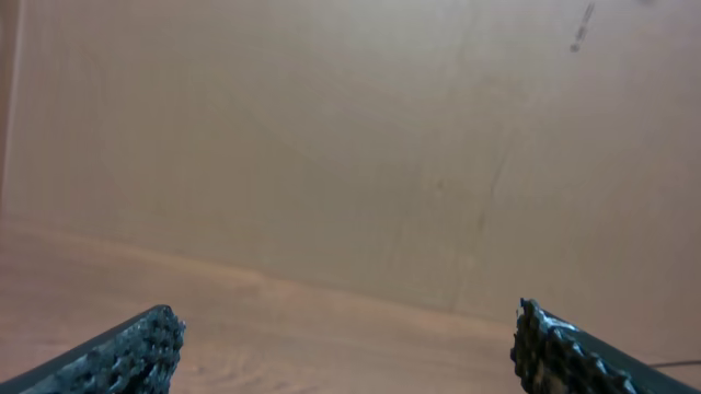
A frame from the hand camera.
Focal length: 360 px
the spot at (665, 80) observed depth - 0.63 meters.
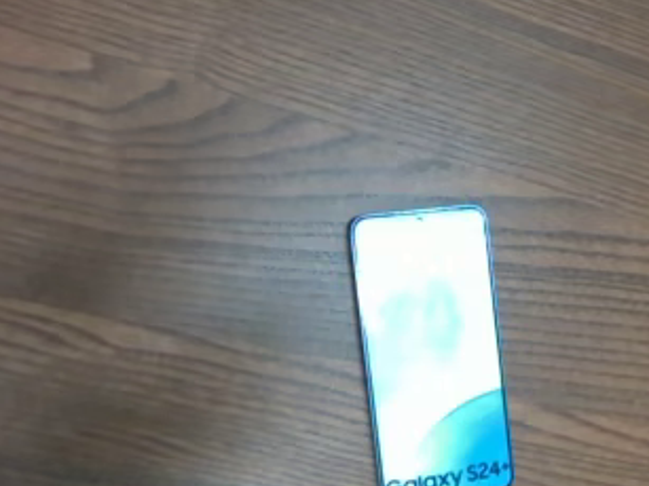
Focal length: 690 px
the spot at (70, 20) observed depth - 0.35 meters.
